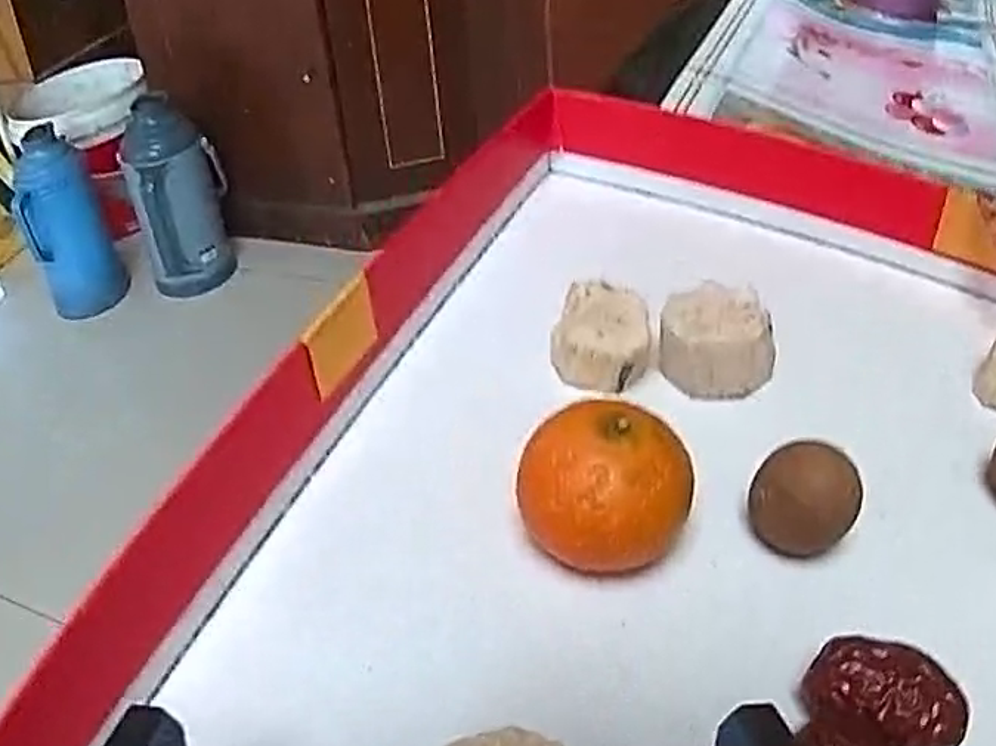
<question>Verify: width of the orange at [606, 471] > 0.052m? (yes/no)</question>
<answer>no</answer>
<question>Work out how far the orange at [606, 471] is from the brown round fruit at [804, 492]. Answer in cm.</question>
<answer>4.0</answer>
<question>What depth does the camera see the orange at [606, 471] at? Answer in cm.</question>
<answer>15.4</answer>
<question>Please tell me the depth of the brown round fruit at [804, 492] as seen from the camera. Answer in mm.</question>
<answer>161</answer>
